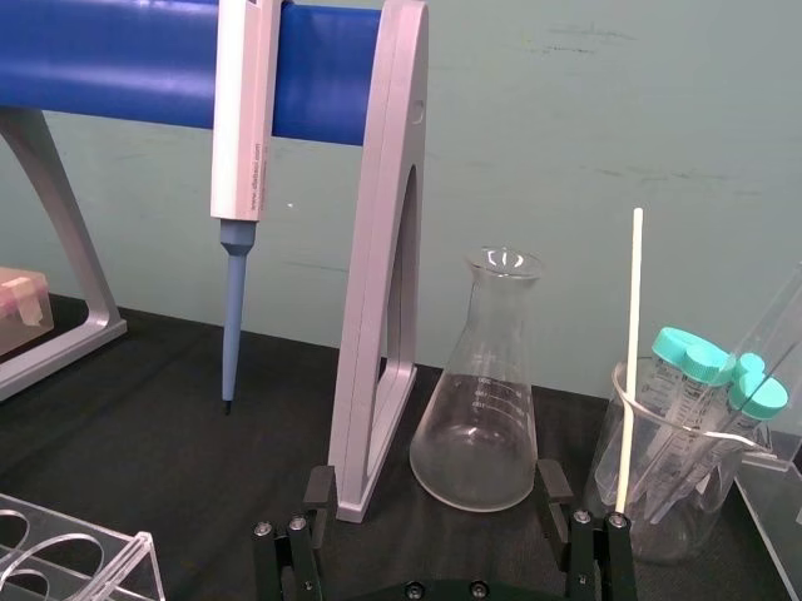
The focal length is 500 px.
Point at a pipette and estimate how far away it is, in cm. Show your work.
Position in the image: (246, 21)
Edges: (210, 203), (263, 207)
Apparent size = √((263 − 210)² + (207 − 203)²) = 53 px
Physical size ≈ 2.5 cm
Depth = focal length × physical size ÷ apparent size = 500 × 2.5 ÷ 53 = 23.6 cm
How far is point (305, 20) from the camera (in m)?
0.250
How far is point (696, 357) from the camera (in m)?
0.243
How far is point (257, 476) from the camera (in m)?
0.313
